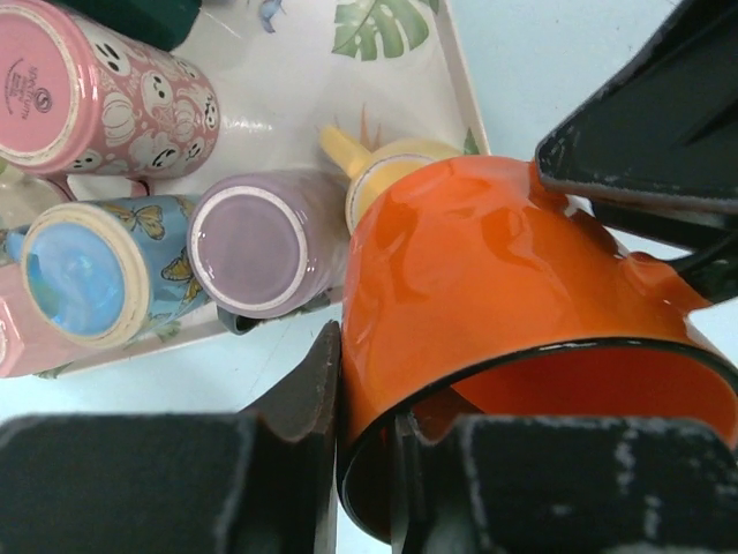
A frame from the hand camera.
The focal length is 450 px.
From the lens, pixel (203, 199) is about 25.0 cm away.
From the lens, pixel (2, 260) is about 32.2 cm away.
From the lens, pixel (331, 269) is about 27.5 cm away.
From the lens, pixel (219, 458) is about 3.6 cm away.
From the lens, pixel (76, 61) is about 21.7 cm away.
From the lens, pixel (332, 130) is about 27.2 cm away.
